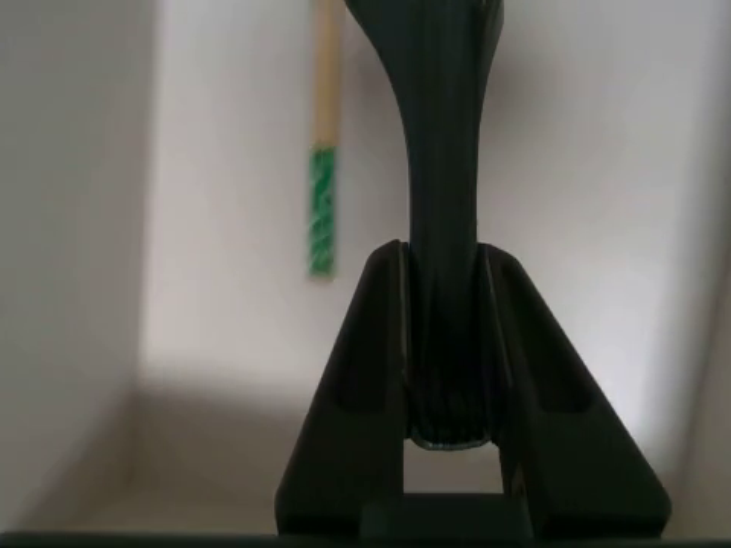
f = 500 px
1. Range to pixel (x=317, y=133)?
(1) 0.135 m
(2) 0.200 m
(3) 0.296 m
3
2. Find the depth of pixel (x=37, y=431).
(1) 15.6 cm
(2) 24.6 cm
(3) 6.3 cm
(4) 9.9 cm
2
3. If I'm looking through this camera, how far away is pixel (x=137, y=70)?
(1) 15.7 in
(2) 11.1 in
2
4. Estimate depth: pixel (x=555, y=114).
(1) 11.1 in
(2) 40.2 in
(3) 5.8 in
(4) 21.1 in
1
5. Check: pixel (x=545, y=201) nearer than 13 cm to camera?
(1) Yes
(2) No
2
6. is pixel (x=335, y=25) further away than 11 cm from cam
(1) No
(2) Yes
2
